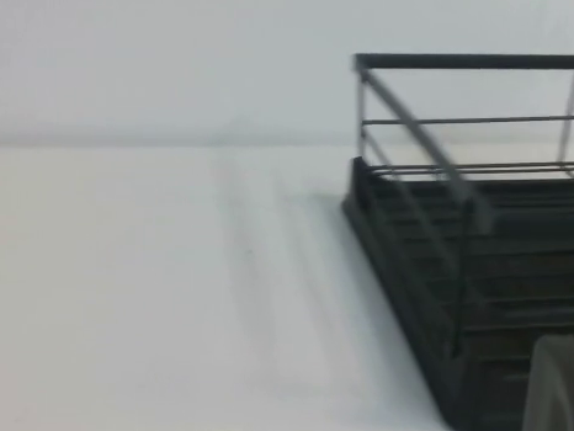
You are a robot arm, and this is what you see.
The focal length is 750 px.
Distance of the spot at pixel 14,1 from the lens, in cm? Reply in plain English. In this image, the depth of the spot at pixel 14,1 is roughly 67.1 centimeters.
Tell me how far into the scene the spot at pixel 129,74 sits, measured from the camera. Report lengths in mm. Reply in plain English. The spot at pixel 129,74 sits 704 millimeters from the camera.
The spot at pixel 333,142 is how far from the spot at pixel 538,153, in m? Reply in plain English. The segment joining the spot at pixel 538,153 and the spot at pixel 333,142 has a length of 0.201 meters.
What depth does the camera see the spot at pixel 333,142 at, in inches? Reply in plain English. In camera coordinates, the spot at pixel 333,142 has a depth of 29.3 inches.
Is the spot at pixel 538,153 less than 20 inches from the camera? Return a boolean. false
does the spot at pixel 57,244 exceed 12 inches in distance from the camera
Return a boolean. true
